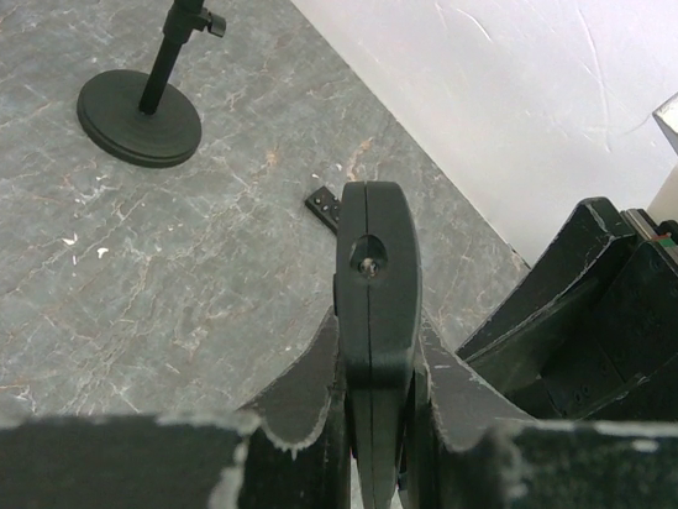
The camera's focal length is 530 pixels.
Relative to the camera, the remote control seen at (324, 206) sits at a depth of 61.2 centimetres.
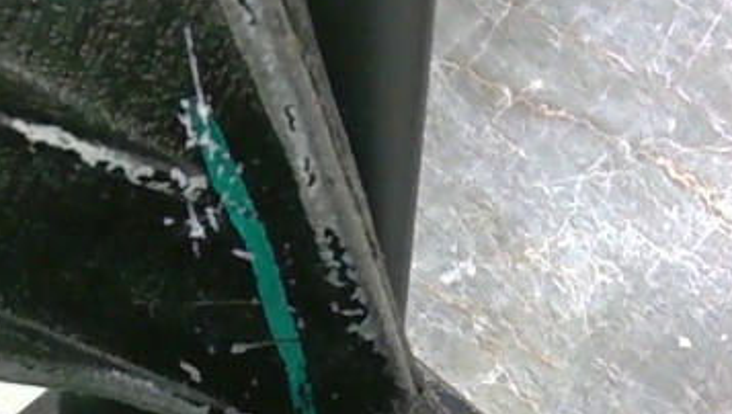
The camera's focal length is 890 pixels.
Relative to the camera, the point at (692, 316) sits at a depth of 26.6 centimetres.
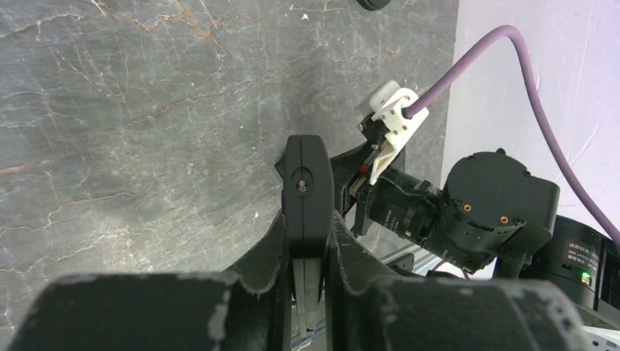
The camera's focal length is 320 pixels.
Relative to the camera, the remote control seen at (307, 171) sits at a depth of 8.7 centimetres.
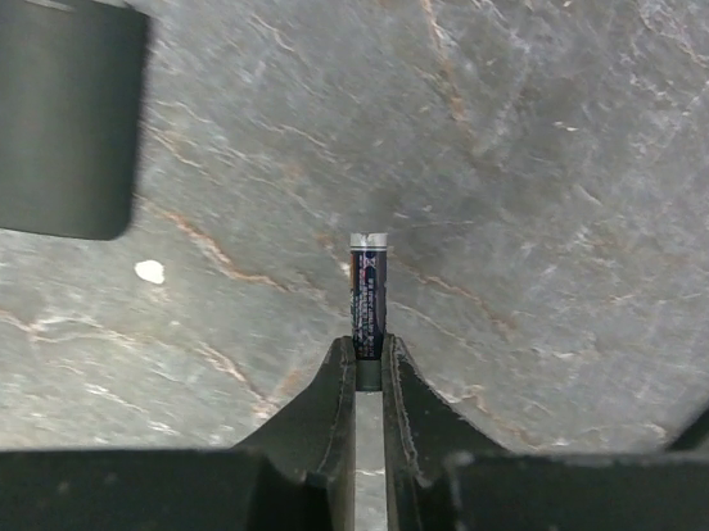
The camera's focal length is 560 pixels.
Relative to the camera, the single dark battery seen at (367, 296) sits at a depth of 14.1 centimetres.
